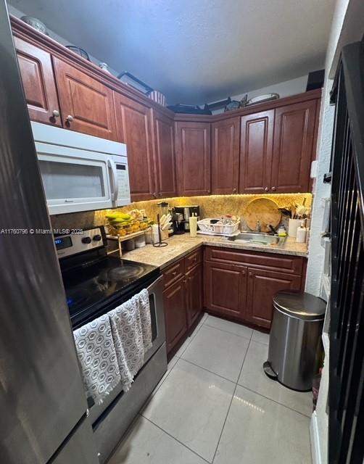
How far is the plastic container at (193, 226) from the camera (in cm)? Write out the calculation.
Opposite edges: (193, 216), (193, 237)
True size ≈ 24.4 cm
Apparent size = 237 - 216 = 21 px
Focal length ≈ 190 px
Depth = focal length * true size / apparent size = 190 * 24.4 / 21 = 220.8 cm
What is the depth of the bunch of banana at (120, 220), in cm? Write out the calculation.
Opposite edges: (105, 219), (132, 219)
True size ≈ 23.0 cm
Apparent size = 132 - 105 = 27 px
Depth = focal length * true size / apparent size = 190 * 23.0 / 27 = 161.9 cm
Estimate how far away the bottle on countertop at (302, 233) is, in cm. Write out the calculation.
Opposite edges: (302, 219), (300, 243)
True size ≈ 23.7 cm
Apparent size = sqrt((302 - 300)^2 + (243 - 219)^2) = 24 px
Depth = focal length * true size / apparent size = 190 * 23.7 / 24 = 187.6 cm
